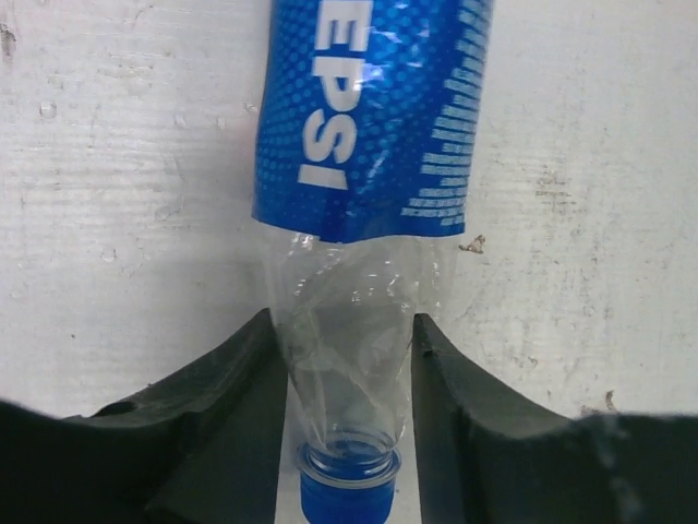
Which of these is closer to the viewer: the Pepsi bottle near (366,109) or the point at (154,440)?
the point at (154,440)
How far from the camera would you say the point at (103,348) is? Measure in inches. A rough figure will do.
about 6 inches
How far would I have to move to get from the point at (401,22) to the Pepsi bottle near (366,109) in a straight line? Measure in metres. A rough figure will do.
about 0.02 metres
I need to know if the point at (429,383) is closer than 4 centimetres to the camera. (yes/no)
no
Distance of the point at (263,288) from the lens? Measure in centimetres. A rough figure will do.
about 15 centimetres
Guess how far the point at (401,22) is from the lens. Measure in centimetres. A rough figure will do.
about 10 centimetres
